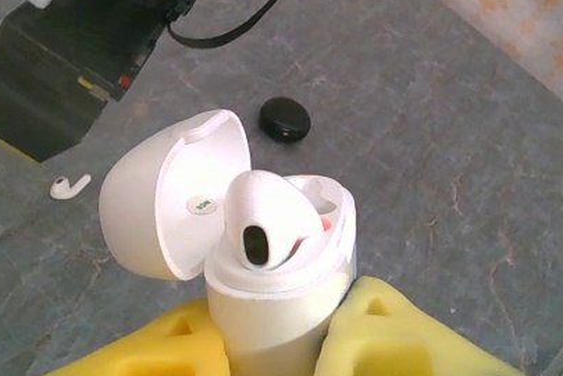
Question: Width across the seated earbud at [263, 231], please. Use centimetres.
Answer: Best guess: 1.2cm.

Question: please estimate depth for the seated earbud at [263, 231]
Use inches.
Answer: It's about 2.9in away.

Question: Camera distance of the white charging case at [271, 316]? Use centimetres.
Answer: Roughly 7.4cm from the viewpoint.

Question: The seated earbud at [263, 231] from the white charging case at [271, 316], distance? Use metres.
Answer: roughly 0.011m

